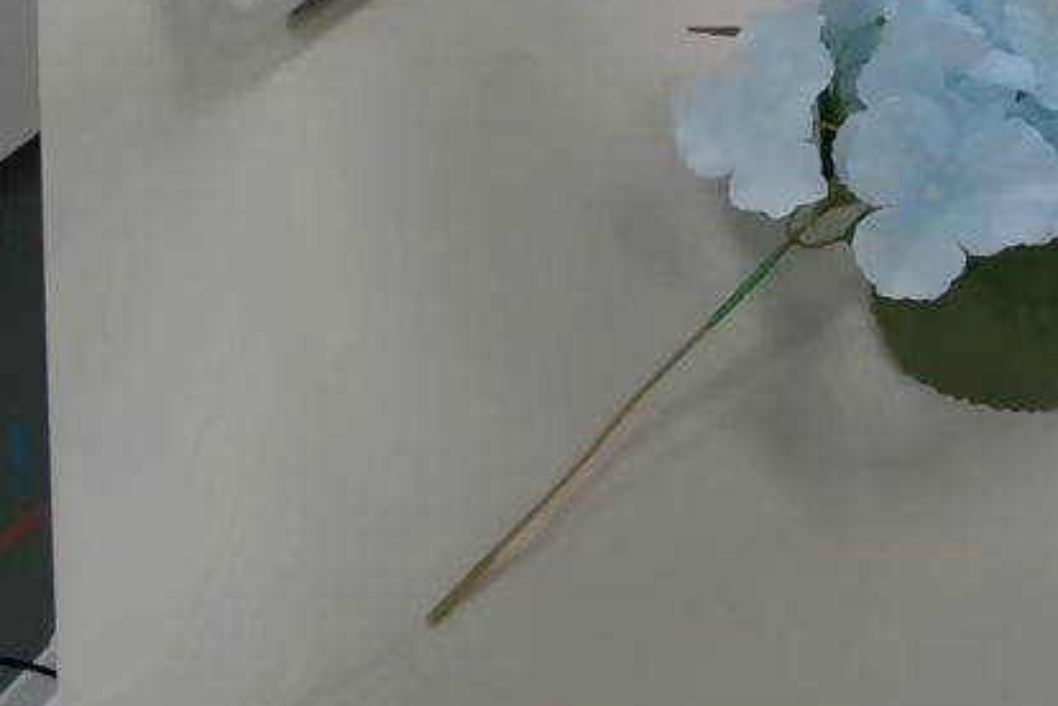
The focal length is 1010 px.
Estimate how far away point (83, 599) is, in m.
0.48
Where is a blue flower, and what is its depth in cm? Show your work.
Location: (760, 118)
Edge pixels: (748, 207), (757, 15)
Size in the image = sqrt((757 - 748)^2 + (207 - 15)^2) = 192 px
Real size ≈ 6.4 cm
Depth = focal length * real size / size in the image = 1010 * 6.4 / 192 = 33.7 cm
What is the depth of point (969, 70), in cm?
29.0
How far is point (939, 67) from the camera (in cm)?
28.8
